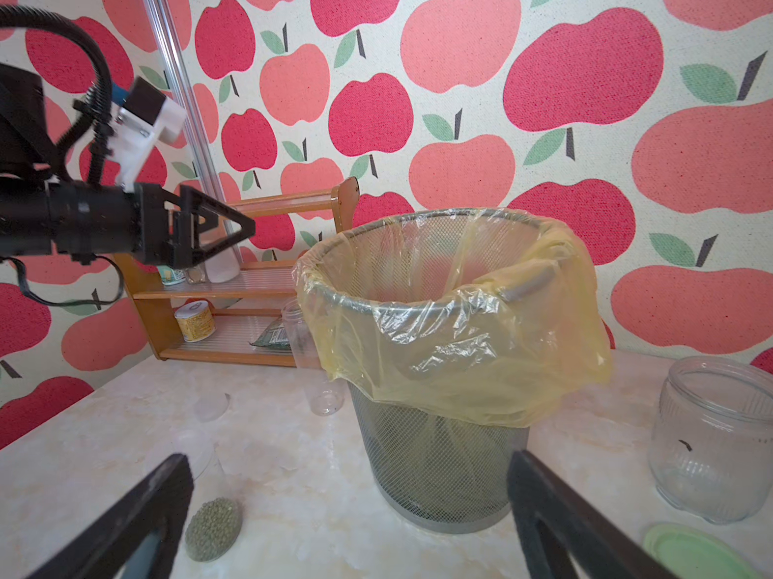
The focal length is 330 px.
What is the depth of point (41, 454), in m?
0.566
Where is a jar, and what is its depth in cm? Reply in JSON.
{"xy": [727, 410], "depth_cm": 27.2}
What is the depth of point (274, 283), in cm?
62.3
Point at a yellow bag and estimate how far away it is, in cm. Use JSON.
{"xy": [448, 305], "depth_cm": 21.8}
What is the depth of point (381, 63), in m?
0.611
